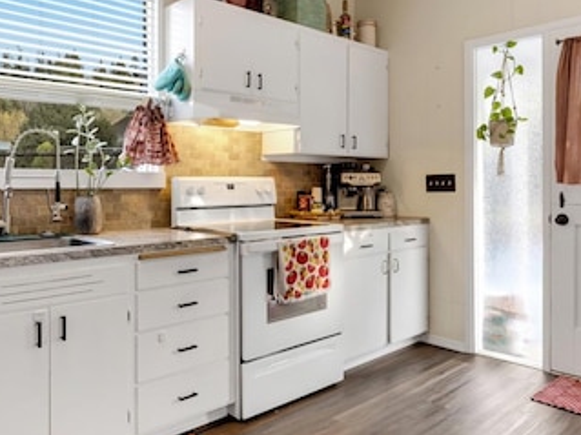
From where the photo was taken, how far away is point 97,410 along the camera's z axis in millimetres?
2123

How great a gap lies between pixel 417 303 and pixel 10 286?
2825mm

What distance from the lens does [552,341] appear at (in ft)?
11.3

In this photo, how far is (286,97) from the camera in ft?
10.8

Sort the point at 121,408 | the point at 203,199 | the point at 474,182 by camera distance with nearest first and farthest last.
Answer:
the point at 121,408
the point at 203,199
the point at 474,182

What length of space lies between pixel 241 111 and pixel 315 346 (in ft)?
4.56

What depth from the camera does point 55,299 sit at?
6.47 feet

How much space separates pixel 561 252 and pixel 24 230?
3047 millimetres

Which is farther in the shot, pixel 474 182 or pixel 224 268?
pixel 474 182

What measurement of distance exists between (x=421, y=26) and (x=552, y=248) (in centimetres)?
178

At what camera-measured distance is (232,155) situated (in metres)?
3.48

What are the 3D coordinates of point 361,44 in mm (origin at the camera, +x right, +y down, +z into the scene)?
(499, -1255, 3893)

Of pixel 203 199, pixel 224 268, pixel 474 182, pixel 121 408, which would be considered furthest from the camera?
pixel 474 182

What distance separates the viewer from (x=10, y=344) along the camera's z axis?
6.09ft

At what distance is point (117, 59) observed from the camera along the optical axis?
9.44 ft

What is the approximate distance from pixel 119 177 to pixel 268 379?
52.1 inches

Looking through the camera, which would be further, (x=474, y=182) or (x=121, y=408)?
(x=474, y=182)

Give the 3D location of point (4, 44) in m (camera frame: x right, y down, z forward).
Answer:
(-1.39, -0.84, 2.46)

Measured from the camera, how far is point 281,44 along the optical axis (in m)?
3.26

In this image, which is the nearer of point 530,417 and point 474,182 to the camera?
point 530,417

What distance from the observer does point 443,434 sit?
262 cm

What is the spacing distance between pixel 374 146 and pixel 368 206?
449mm

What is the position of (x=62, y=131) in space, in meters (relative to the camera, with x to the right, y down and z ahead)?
(-1.19, -0.45, 2.67)
